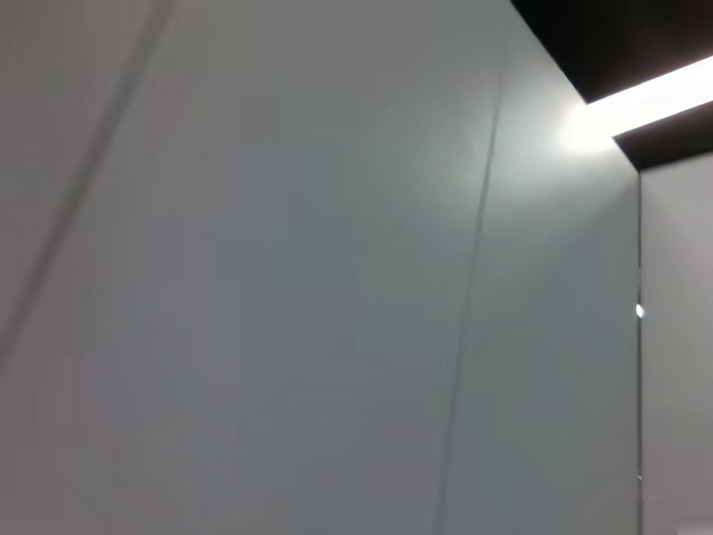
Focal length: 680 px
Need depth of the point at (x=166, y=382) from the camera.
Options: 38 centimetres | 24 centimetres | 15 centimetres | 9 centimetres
38 centimetres

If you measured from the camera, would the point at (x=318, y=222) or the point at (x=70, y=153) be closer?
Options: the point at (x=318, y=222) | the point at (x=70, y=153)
the point at (x=70, y=153)

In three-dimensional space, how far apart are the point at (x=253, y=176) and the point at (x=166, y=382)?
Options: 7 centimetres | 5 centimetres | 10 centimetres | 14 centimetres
14 centimetres

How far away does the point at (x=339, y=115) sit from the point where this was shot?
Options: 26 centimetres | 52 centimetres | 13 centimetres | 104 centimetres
52 centimetres

